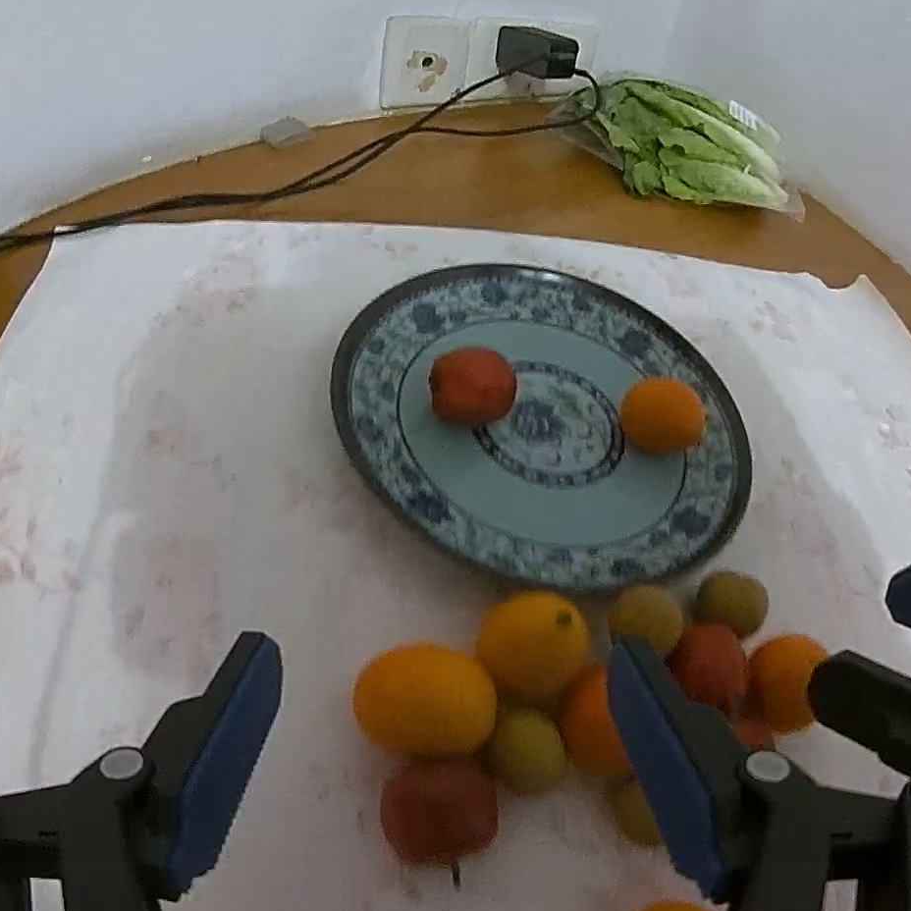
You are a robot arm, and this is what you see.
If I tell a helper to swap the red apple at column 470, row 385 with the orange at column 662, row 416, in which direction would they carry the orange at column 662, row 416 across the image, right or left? left
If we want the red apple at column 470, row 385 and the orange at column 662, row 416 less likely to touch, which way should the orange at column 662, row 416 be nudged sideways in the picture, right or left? right
